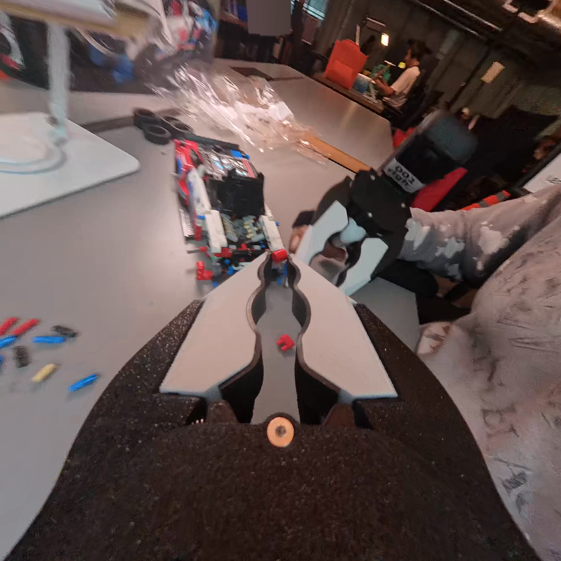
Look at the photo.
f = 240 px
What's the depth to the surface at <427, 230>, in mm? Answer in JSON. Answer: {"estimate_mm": 378}
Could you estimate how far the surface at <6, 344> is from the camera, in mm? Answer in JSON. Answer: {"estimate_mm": 170}
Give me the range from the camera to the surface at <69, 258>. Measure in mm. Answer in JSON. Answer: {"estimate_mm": 231}
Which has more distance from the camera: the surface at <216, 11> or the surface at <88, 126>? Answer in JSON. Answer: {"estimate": "surface at <216, 11>"}
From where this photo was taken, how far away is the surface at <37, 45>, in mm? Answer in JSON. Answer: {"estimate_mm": 365}
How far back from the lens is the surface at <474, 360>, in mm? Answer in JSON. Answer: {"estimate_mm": 250}
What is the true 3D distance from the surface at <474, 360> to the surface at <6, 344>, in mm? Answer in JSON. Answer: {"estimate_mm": 415}
